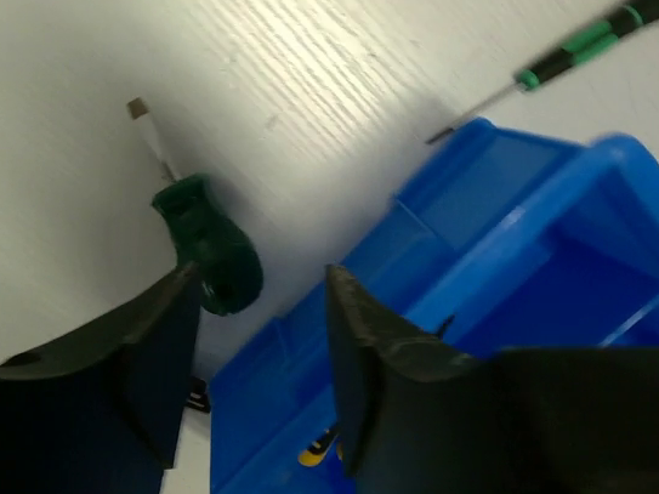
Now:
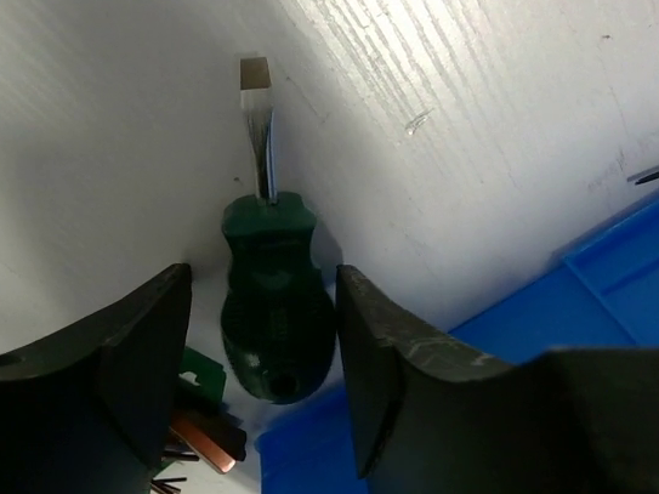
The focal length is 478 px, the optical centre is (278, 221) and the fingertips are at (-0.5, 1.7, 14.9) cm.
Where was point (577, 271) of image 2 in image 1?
[405, 206]
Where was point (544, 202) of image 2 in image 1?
[371, 163]
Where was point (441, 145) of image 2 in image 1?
[290, 135]
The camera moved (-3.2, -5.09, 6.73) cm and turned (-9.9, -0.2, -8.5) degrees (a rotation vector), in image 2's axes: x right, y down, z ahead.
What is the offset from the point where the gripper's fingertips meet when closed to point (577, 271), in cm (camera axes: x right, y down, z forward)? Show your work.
Same point in image 1: (405, 206)
Lens distortion: small
Corrected for the turn = (405, 206) rotated by (9.9, 0.2, 8.5) degrees = (416, 142)
Shift in x = 416 - 577 = -161 px
Pixels from centre = 416 - 278 = 138 px
Depth = (focal length · move right - pixels from centre · move ahead) / shift = (478 · (-3.2) - 138 · 6.73) / (-161) = (-1529.6 - 928.74) / (-161) = -2458.34 / (-161) = 15.3 cm
Right of the camera = (x - centre x) · depth / focal length = (577 - 278) · 15.3 / 478 = 9.6 cm
Down from the camera = (y - centre y) · depth / focal length = (271 - 221) · 15.3 / 478 = 1.6 cm
Offset = (right, down, depth) - fingertips = (9.6, 1.6, 15.3) - (-0.5, 1.7, 14.9) = (10.1, -0.1, 0.4) cm
If I closed now, would that point be between the fingertips? no
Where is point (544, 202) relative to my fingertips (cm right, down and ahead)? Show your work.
Same point in image 1: (371, 163)
Lens distortion: small
Corrected for the turn = (371, 163) rotated by (9.9, 0.2, 8.5) degrees = (390, 92)
Shift in x = 390 - 544 = -154 px
Pixels from centre = 390 - 278 = 112 px
Depth = (focal length · move right - pixels from centre · move ahead) / shift = (478 · (-3.2) - 112 · 6.73) / (-154) = (-1529.6 - 753.76) / (-154) = -2283.36 / (-154) = 14.8 cm
Right of the camera = (x - centre x) · depth / focal length = (544 - 278) · 14.8 / 478 = 8.2 cm
Down from the camera = (y - centre y) · depth / focal length = (202 - 221) · 14.8 / 478 = -0.6 cm
Offset = (right, down, depth) - fingertips = (8.2, -0.6, 14.8) - (-0.5, 1.7, 14.9) = (8.7, -2.3, -0.1) cm
If I closed now, would that point be between the fingertips? no
